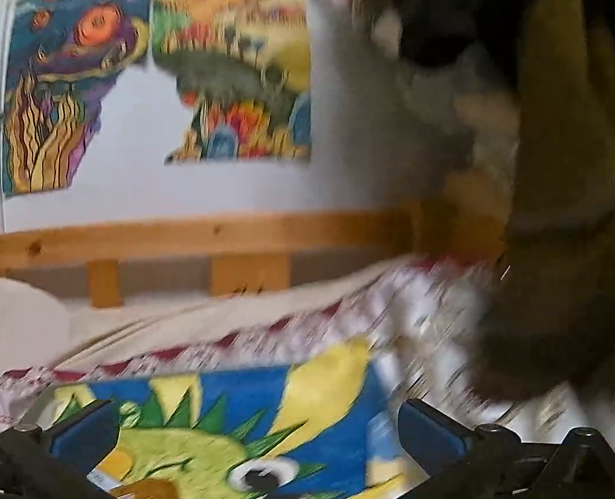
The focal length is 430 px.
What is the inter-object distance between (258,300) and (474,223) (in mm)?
330

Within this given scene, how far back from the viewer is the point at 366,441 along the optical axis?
329 millimetres

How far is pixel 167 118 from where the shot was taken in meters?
0.633

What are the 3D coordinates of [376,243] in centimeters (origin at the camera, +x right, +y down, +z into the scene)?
(10.9, -1.0, 67.5)

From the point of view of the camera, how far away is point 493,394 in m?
0.334

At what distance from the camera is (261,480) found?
30.0 centimetres

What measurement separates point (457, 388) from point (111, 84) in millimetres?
635

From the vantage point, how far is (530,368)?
0.309 m

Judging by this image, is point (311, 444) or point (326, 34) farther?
point (326, 34)

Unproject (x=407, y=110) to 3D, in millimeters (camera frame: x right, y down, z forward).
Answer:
(175, -243, 716)

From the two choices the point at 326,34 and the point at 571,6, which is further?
the point at 326,34

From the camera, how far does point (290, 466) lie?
12.42 inches

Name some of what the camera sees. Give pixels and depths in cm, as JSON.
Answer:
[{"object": "gold snack", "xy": [143, 495], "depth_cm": 26.9}, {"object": "tray", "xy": [311, 396], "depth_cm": 41.0}, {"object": "brown plush", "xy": [566, 188], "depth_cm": 28.8}]

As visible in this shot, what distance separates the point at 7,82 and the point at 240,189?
443 mm

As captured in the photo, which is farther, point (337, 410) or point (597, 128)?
point (337, 410)

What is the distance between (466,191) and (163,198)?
466 mm

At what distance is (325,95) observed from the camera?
68.5 cm

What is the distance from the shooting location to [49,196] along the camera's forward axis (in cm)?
60.0
